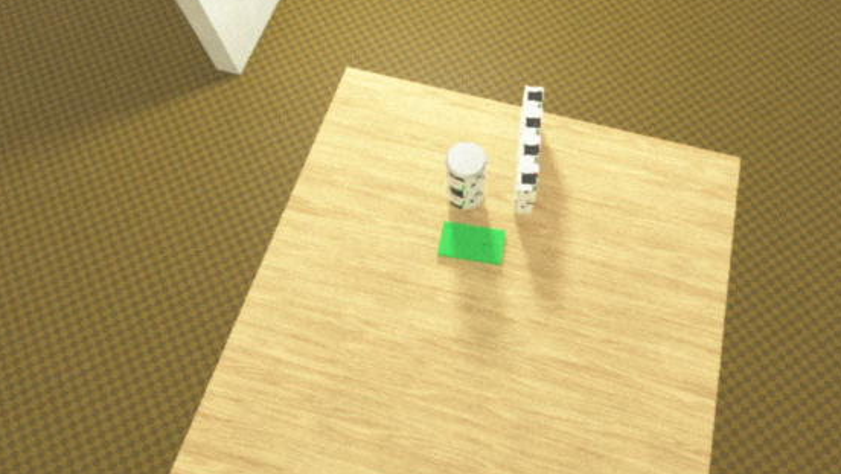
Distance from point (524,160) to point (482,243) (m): 0.155
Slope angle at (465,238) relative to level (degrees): 0
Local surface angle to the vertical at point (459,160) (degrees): 90
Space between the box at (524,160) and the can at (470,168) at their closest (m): 0.055
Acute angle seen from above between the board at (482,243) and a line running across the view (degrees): 11
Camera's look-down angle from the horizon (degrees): 67
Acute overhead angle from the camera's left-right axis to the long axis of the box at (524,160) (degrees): 82
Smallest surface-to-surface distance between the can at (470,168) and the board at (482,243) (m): 0.029
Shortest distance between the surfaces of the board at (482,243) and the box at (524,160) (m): 0.040
